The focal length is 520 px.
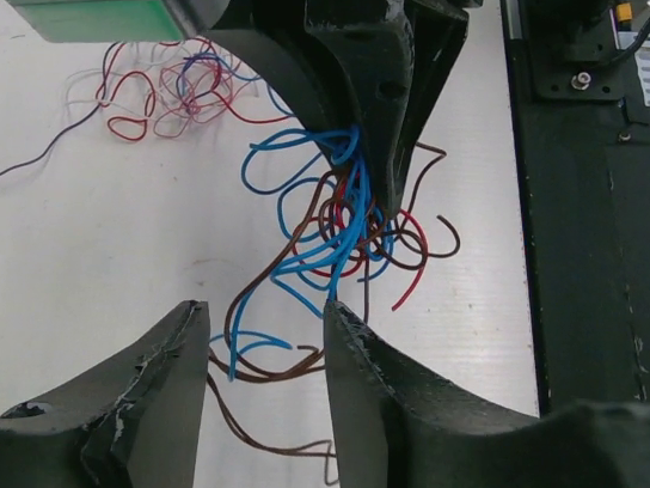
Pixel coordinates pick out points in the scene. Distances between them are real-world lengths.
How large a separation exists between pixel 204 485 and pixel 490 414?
0.294 meters

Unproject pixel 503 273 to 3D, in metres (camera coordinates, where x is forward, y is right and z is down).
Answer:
(0.379, 0.124, 0.021)

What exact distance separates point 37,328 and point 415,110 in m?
0.296

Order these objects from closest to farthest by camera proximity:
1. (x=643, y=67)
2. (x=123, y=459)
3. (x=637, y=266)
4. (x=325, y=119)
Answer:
(x=123, y=459), (x=325, y=119), (x=637, y=266), (x=643, y=67)

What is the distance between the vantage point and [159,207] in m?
0.374

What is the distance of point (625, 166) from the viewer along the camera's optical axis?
413mm

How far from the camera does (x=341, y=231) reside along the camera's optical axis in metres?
0.188

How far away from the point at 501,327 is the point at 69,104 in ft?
1.199

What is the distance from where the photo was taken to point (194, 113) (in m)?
0.401

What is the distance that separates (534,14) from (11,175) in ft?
1.445

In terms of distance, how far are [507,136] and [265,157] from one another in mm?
186

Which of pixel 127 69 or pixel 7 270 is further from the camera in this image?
pixel 127 69

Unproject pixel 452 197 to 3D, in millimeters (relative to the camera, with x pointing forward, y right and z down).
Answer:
(394, 92, -34)

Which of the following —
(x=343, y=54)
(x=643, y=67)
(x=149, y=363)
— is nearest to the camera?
(x=149, y=363)

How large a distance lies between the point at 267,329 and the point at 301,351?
2.8 cm

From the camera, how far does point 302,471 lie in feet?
1.071

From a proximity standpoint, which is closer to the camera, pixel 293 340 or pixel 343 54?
pixel 343 54

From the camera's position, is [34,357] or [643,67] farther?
[643,67]

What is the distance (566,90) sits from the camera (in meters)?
0.426

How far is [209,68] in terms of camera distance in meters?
0.415

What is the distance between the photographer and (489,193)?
397 mm

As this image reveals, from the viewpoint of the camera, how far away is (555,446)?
0.035m

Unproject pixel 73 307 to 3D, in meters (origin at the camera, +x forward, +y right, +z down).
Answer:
(0.346, -0.177, 0.045)
